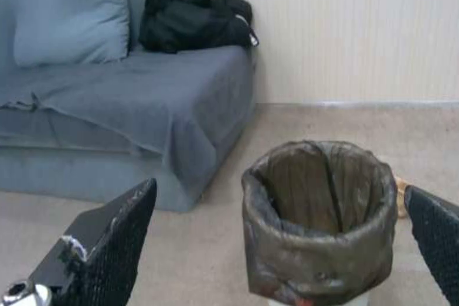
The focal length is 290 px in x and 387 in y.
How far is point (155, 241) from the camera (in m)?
0.875
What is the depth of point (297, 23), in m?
1.317
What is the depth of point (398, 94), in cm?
132.3
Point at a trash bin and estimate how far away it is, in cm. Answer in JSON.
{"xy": [320, 208], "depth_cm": 64.5}
